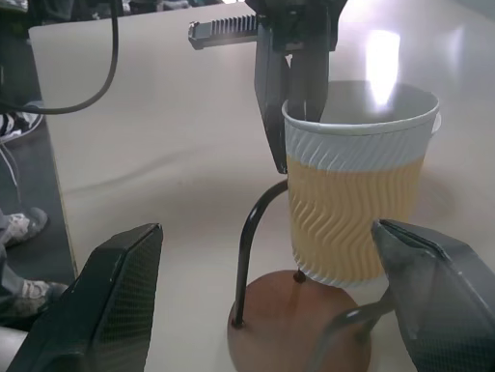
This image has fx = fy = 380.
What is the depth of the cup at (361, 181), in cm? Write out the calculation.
Real size ≈ 5.9 cm
Endpoints: (289, 187), (418, 178)
Apparent size = √((418 - 289)² + (187 - 178)²) = 129 px
Distance = focal length · real size / apparent size = 380 · 5.9 / 129 = 17.4 cm
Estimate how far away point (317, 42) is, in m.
0.181
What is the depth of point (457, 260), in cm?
7.0
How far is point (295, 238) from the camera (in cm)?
20.4
